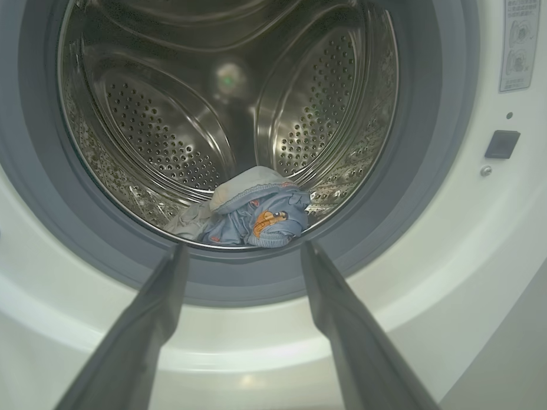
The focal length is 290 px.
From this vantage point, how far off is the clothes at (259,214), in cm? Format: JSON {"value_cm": 32.4}
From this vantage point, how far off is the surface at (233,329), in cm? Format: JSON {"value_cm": 28.8}
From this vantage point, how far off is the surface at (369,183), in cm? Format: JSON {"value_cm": 28.0}
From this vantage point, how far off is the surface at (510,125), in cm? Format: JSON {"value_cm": 22.4}
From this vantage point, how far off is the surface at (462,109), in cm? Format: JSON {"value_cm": 21.1}
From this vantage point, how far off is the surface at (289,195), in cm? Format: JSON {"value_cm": 33.5}
